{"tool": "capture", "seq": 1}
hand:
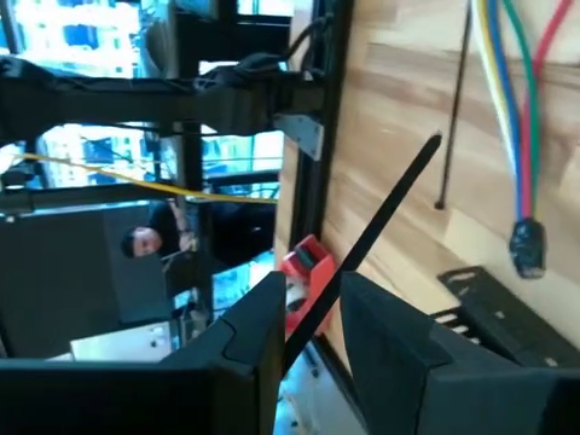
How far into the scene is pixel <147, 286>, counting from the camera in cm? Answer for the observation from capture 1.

roughly 384.4 centimetres

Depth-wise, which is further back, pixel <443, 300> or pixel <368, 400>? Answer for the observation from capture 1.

pixel <443, 300>

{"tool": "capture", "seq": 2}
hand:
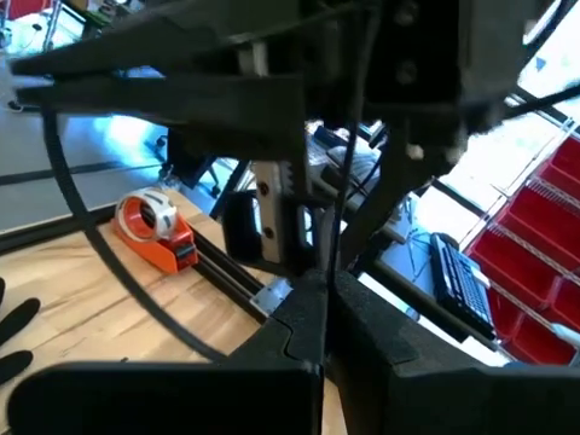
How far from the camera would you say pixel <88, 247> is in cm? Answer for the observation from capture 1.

roughly 351.0 centimetres

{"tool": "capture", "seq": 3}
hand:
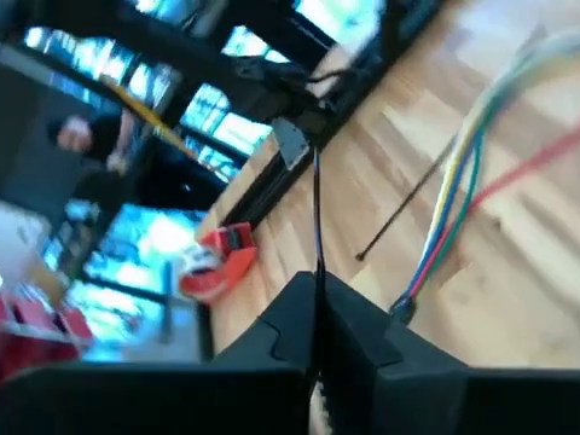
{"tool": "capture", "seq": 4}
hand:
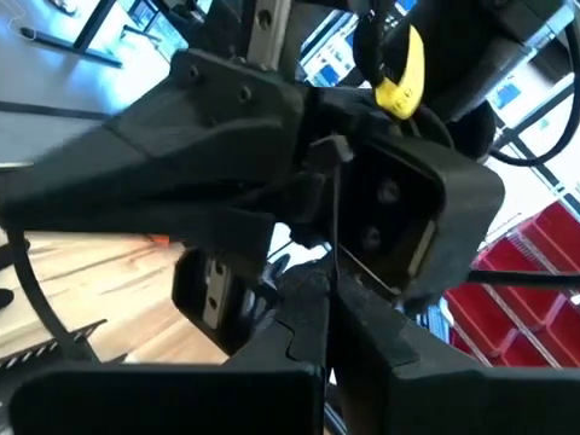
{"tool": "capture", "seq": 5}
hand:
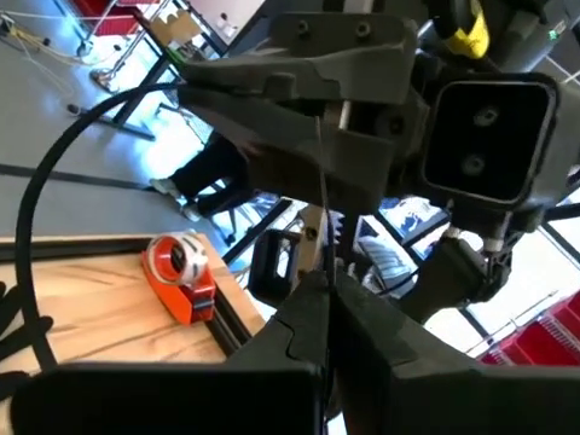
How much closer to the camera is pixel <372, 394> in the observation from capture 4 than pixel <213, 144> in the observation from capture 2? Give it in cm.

7.8 centimetres

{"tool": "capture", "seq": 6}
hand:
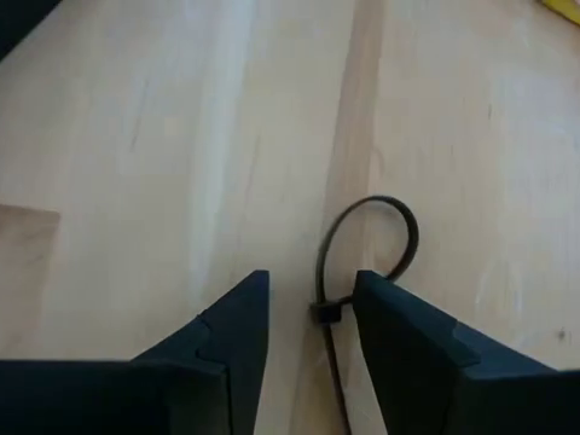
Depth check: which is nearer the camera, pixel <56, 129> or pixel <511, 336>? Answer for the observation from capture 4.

pixel <56, 129>

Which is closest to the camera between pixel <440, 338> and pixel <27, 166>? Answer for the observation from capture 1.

pixel <440, 338>

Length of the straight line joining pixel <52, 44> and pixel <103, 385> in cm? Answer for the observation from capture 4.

roughly 347.4 centimetres

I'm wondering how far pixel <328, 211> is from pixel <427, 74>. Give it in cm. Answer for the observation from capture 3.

roughly 22.1 centimetres

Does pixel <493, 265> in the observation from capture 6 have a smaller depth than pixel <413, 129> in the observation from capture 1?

yes

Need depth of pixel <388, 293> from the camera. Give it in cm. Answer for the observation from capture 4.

roughly 14.1 centimetres

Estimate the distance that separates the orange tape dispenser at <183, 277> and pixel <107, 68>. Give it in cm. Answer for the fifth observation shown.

roughly 372.0 centimetres

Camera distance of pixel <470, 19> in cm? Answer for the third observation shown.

roughly 48.5 centimetres

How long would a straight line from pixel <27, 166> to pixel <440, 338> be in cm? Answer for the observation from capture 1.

roughly 110.9 centimetres

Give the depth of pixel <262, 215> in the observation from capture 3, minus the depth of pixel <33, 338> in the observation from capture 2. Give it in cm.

24.8 centimetres

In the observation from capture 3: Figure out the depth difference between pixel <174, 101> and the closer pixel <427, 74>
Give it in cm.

roughly 47.4 centimetres

